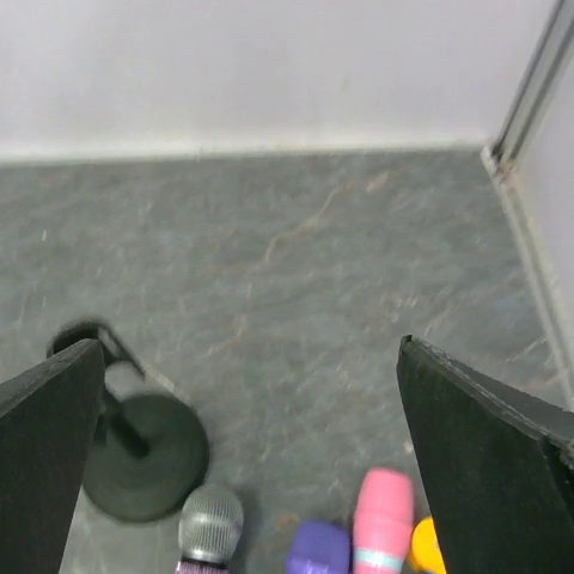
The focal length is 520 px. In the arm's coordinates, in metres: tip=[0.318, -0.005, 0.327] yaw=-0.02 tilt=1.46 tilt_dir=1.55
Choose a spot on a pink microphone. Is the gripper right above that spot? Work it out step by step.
Pink microphone: at (382, 520)
Going straight down, the gripper lands at: (281, 525)
Offset right in the picture ≈ 0.075 m
Offset up in the picture ≈ -0.004 m
Picture right, in the arm's axes = (cos(yaw), sin(yaw)) = (cos(-0.02), sin(-0.02)) = (1.000, -0.020)
Picture up, in the arm's axes = (-sin(yaw), cos(yaw)) = (0.020, 1.000)
Move = offset right × picture right + offset up × picture up = 0.075 × (1.000, -0.020) + (-0.004) × (0.020, 1.000) = (0.075, -0.005) m
Target = tip + move = (0.318, -0.005) + (0.075, -0.005) = (0.393, -0.010) m
Distance to move = √(0.075² + (-0.005)²) = 0.075 m
Lined up (within 0.02 m)? 0.075 ≥ 0.02, so no
